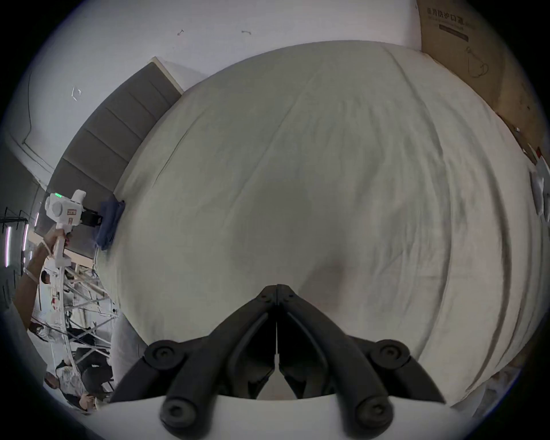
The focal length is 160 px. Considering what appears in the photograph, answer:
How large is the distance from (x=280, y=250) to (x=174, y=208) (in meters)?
0.187

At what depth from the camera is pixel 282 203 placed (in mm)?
159

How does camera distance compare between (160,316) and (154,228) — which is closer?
(160,316)

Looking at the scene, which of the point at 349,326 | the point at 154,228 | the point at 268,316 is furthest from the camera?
the point at 154,228

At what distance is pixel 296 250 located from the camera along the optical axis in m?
0.138

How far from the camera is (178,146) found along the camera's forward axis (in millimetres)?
314

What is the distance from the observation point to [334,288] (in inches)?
4.54

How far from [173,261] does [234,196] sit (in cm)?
11.9

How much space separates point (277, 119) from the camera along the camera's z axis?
21.9cm

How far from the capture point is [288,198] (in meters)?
0.159

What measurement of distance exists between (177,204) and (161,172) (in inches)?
5.98

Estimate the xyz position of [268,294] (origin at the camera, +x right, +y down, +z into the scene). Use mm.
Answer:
(-4, 43, 88)

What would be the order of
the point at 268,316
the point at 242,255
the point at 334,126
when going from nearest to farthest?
the point at 268,316, the point at 242,255, the point at 334,126

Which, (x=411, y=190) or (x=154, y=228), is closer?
(x=411, y=190)

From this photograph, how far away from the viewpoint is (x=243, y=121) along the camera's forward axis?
0.249 meters

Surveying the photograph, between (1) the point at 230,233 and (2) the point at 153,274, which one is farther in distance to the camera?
(2) the point at 153,274

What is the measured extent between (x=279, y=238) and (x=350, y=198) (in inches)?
2.93

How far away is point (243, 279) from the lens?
0.472 ft

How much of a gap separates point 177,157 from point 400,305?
0.416 m

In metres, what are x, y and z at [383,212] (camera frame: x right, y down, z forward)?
(0.095, -0.007, 0.122)

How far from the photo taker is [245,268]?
0.147 m

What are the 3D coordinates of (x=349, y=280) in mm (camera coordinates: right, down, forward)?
(58, 47, 114)

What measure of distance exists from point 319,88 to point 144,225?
16.32 inches
